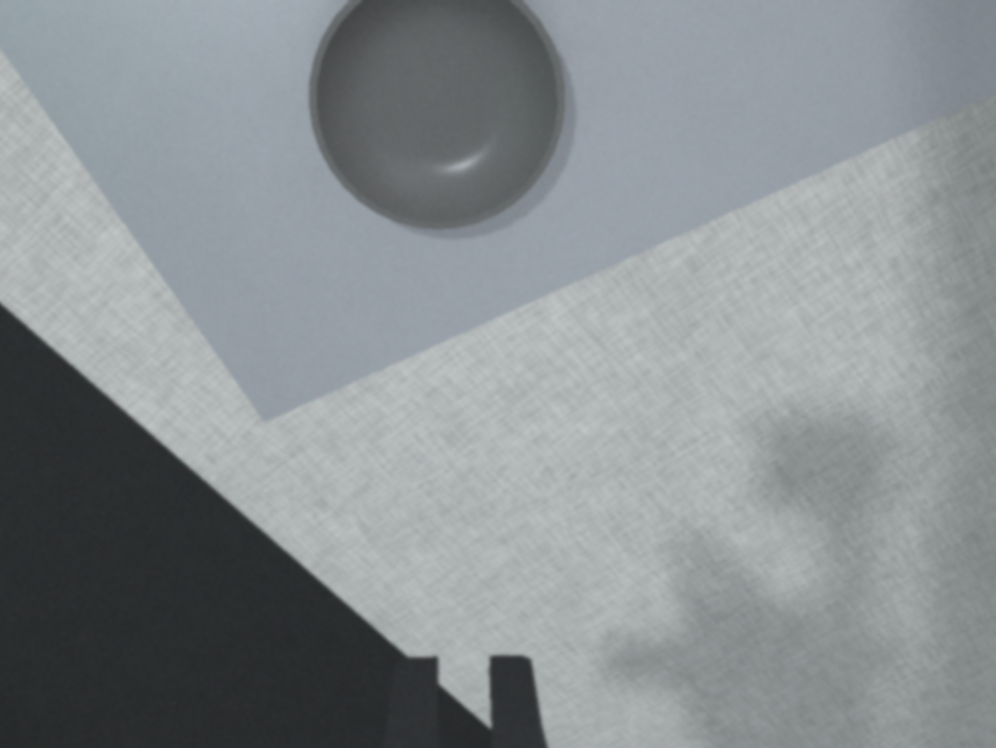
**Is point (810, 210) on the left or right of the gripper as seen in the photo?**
right

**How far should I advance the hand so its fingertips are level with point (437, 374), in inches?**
12.2

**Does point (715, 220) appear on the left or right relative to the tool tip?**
right

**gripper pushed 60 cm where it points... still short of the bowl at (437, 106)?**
No

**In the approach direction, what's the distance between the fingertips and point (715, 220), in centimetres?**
31.4

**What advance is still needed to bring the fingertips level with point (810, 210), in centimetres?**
31.5

